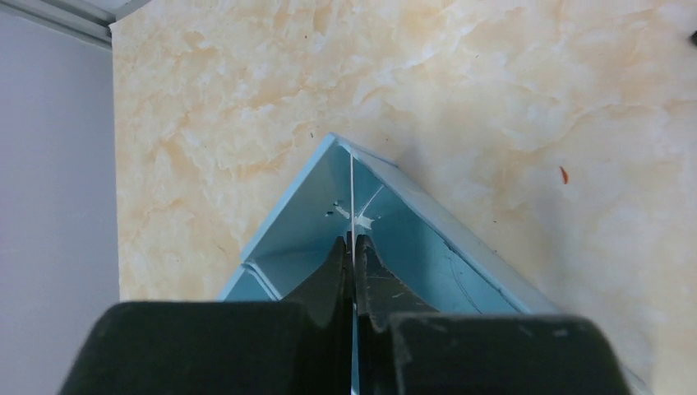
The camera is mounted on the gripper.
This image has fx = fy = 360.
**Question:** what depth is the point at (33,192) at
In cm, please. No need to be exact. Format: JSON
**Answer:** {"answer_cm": 34}

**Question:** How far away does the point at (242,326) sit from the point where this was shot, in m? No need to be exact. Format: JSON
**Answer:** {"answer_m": 0.03}

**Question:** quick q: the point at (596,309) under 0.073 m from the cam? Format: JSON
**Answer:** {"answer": false}

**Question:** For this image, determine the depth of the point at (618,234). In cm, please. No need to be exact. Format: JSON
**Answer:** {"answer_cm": 16}

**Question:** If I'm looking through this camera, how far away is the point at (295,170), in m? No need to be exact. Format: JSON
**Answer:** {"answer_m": 0.25}

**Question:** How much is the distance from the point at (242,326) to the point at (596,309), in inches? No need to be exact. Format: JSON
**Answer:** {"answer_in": 7}

